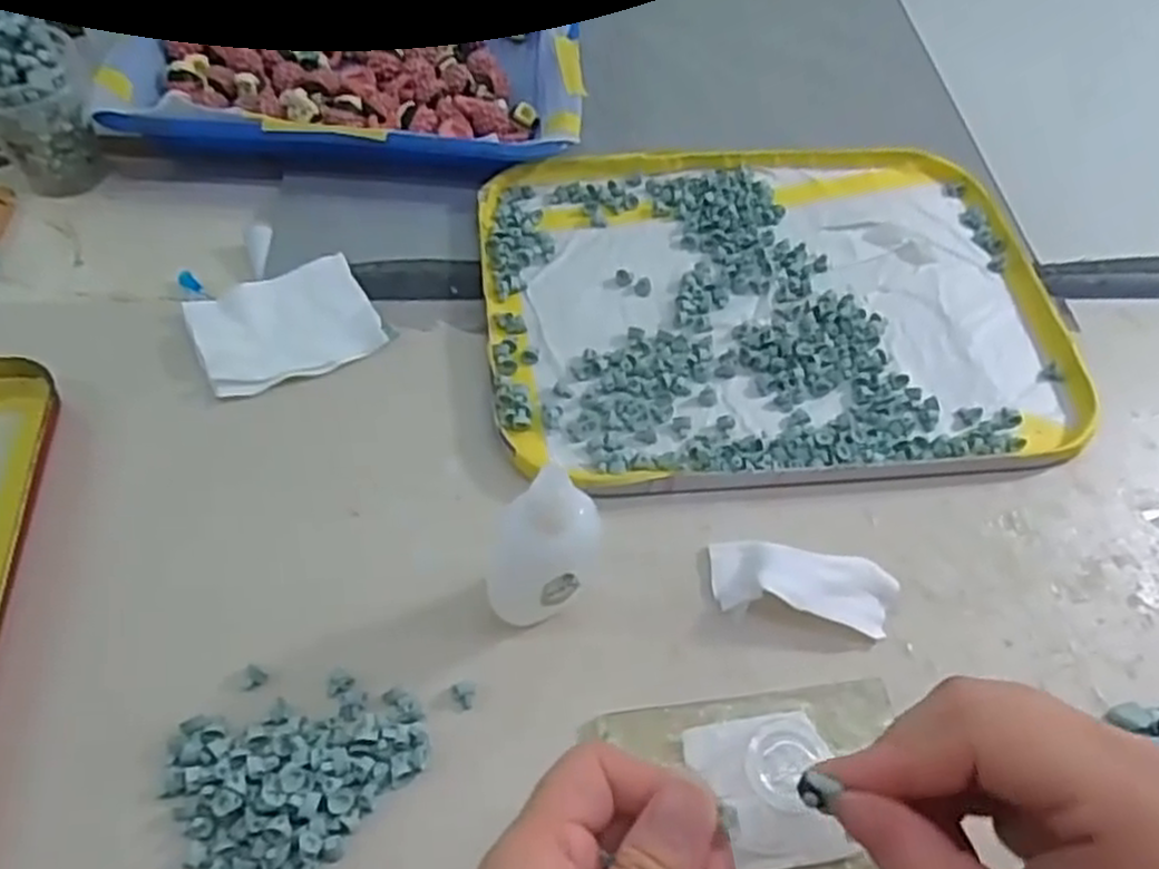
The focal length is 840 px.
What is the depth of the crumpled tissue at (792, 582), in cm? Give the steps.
Endpoints: (707, 552), (899, 591)
Actual size ≈ 7.5 cm
Size in pixels = √((899 - 707)² + (591 - 552)²) = 196 px
Distance from the camera = focal length · actual size / size in pixels = 840 · 7.5 / 196 = 32.1 cm
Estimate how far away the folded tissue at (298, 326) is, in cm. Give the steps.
Endpoints: (198, 356), (370, 300)
Actual size ≈ 8.2 cm
Size in pixels = √((370 - 198)² + (356 - 300)²) = 181 px
Distance from the camera = focal length · actual size / size in pixels = 840 · 8.2 / 181 = 38.1 cm
